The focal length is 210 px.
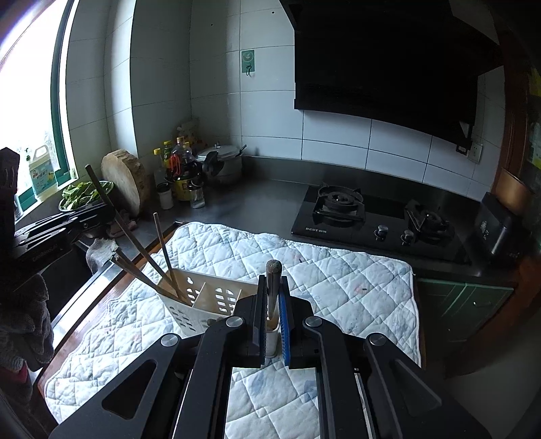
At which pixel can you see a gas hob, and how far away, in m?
[372, 220], 0.768 m

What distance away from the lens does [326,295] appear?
445 mm

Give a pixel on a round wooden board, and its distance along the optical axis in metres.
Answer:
[127,179], 0.642 metres

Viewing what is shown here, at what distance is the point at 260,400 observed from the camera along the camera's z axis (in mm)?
257

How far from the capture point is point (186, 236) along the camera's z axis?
635 millimetres

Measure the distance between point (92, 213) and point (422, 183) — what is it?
3.893ft

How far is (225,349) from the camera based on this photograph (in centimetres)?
6.2

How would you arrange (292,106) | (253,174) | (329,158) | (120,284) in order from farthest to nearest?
(253,174), (329,158), (292,106), (120,284)

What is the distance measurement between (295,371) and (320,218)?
1.869ft

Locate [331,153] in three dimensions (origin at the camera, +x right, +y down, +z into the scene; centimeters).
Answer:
(30.5, -37.5, 94.6)

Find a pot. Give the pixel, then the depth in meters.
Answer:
(221, 162), 0.895 meters

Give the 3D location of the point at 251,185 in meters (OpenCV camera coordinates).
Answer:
(-0.090, -0.221, 1.019)

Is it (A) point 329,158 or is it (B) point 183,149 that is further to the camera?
(A) point 329,158

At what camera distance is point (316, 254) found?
22.01 inches

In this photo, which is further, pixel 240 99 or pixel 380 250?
pixel 240 99

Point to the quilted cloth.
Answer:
[338,290]

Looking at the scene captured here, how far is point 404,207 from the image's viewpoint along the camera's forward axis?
86.6 centimetres

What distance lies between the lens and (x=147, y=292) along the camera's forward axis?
44.1 centimetres

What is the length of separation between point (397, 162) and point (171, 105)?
3.895 ft

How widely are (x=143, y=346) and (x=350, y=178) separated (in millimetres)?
1039

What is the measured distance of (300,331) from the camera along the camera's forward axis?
75mm

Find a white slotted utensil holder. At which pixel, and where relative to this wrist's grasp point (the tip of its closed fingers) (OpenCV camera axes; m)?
(206, 304), offset (-0.106, 0.088, 0.194)
